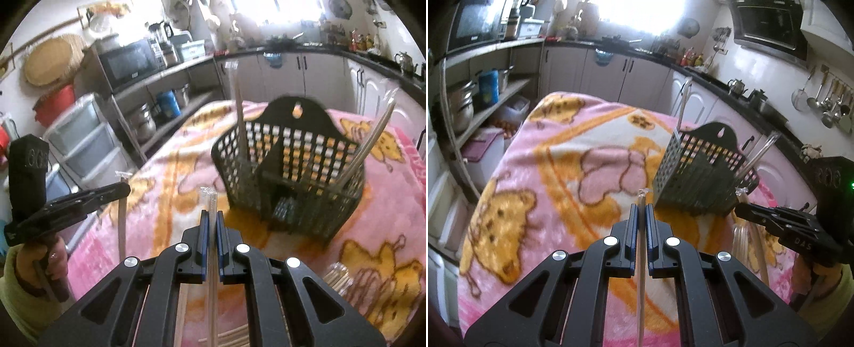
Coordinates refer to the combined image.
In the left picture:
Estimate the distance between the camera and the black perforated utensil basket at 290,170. About 22.8 centimeters.
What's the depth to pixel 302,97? About 15.1 centimeters.
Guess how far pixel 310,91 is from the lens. About 117.6 centimeters.
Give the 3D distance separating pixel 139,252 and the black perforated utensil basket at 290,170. About 29.0 centimeters.
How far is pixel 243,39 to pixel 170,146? About 175.0 centimeters.
